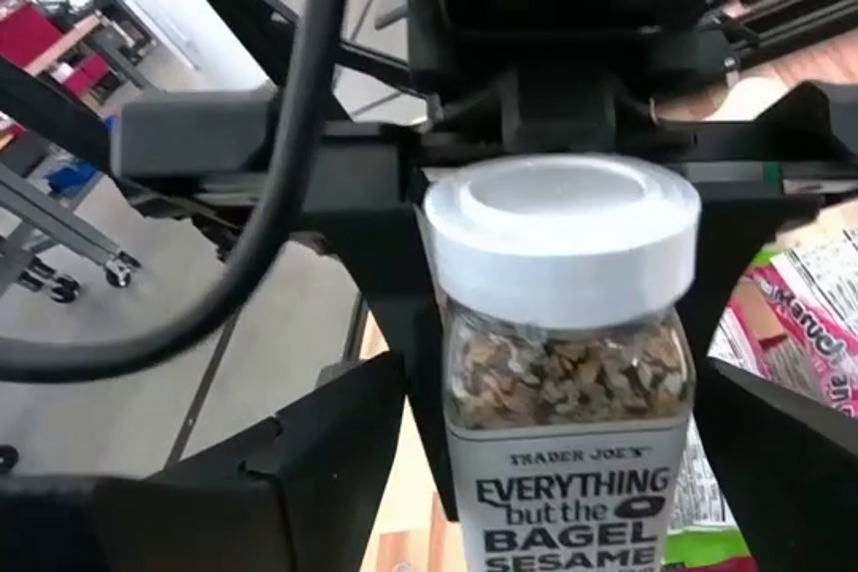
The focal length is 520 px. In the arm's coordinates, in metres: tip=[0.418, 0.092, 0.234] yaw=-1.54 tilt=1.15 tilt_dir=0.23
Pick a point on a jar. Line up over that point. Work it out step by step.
Jar: at (561, 382)
Spot straight below the gripper: (554, 377)
Gap right in the image ≈ 0.008 m
Gap up in the image ≈ -0.017 m
Image right, in the arm's axes = (cos(yaw), sin(yaw)) = (cos(-1.54), sin(-1.54)) = (0.031, -1.000)
Image up, in the arm's axes = (-sin(yaw), cos(yaw)) = (1.000, 0.031)
Move = gap right * image right + gap up * image up = 0.008 * (0.031, -1.000) + (-0.017) * (1.000, 0.031) = (-0.017, -0.009) m
Goal = tip + move = (0.418, 0.092) + (-0.017, -0.009) = (0.401, 0.083) m
Length of the move = sqrt((-0.017)^2 + (-0.009)^2) = 0.019 m
Lined up already (within 0.02 m)? 0.019 < 0.02, so yes
